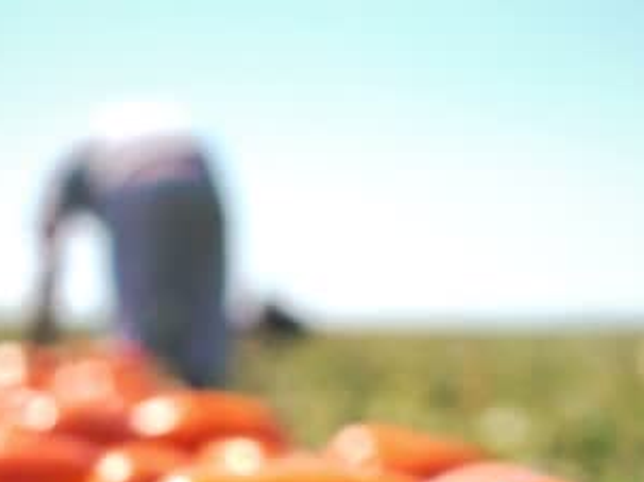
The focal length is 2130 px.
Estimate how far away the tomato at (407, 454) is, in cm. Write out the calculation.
Endpoints: (338, 431), (482, 460)
Real span ~ 5.2 cm
Apparent span = sqrt((482 - 338)**2 + (460 - 431)**2) = 147 px
Distance from the camera = focal length * real span / apparent span = 2130 * 5.2 / 147 = 75.3 cm
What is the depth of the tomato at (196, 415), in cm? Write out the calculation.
Endpoints: (127, 418), (277, 419)
Real span ~ 6.3 cm
Apparent span = sqrt((277 - 127)**2 + (419 - 418)**2) = 150 px
Distance from the camera = focal length * real span / apparent span = 2130 * 6.3 / 150 = 89.5 cm
